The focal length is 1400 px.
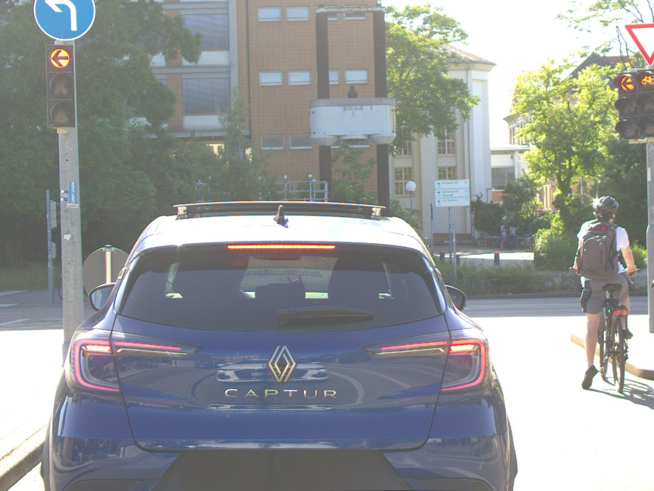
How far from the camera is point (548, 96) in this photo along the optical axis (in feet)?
256

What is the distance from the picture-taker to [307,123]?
79.4 meters

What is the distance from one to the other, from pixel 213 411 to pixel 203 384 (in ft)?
0.35

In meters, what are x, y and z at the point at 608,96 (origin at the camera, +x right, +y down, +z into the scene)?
(15.77, -8.29, 78.47)

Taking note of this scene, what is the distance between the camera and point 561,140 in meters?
75.8

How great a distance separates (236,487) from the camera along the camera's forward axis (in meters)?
4.78

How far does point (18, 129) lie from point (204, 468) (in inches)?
1942

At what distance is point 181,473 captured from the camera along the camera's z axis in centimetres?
479

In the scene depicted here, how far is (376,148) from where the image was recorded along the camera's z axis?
2640 inches

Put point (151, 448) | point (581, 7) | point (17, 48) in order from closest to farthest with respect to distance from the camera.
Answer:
point (151, 448), point (17, 48), point (581, 7)

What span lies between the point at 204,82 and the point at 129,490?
75603 mm

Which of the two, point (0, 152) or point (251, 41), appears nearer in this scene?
point (0, 152)

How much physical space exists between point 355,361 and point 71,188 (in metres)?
48.9

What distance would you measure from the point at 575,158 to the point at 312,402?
240ft

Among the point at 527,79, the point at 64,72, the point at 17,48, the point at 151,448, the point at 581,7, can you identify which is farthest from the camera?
the point at 527,79

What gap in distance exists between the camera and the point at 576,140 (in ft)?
247

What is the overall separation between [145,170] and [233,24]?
1060 inches

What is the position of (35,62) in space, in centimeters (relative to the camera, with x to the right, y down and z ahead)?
(-1072, -668, 5153)

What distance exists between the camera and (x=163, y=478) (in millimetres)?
4862

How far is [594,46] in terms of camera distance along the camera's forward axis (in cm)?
7013

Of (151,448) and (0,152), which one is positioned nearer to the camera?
(151,448)

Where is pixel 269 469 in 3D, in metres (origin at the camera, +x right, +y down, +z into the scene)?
(-0.20, 0.77, 4.85)

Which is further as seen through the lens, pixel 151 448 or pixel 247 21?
pixel 247 21
